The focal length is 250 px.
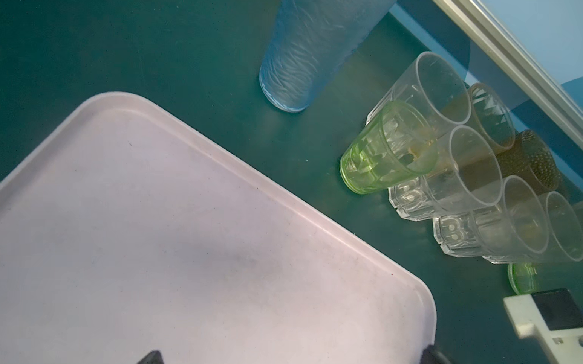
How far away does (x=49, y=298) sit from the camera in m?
0.153

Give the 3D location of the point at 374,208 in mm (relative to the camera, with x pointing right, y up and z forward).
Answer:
(99, -32, 300)

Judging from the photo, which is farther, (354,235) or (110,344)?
(354,235)

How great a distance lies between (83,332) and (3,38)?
208mm

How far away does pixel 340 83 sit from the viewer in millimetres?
348

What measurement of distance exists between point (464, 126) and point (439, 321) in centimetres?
20.7

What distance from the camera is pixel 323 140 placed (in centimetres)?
30.0

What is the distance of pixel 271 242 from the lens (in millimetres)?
227

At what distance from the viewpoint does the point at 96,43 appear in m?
0.227

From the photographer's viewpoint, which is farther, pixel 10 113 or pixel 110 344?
pixel 10 113

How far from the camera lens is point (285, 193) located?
245 millimetres

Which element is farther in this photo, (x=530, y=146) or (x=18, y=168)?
(x=530, y=146)

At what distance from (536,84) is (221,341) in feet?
1.981

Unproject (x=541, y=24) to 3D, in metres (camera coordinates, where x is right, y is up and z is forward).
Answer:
(0.393, 0.229, 0.429)

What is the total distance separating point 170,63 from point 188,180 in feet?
0.360

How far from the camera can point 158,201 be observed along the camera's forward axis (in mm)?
201

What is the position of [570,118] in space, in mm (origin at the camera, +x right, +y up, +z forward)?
(500, 105, 470)

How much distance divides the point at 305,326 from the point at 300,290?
0.029 meters

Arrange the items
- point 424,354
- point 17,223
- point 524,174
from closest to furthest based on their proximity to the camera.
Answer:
point 424,354 → point 17,223 → point 524,174

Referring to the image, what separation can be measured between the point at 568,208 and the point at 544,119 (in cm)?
30.0

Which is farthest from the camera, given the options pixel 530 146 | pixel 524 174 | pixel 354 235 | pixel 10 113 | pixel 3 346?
pixel 530 146

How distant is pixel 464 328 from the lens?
0.296 meters

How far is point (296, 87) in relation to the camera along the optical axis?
0.263 metres
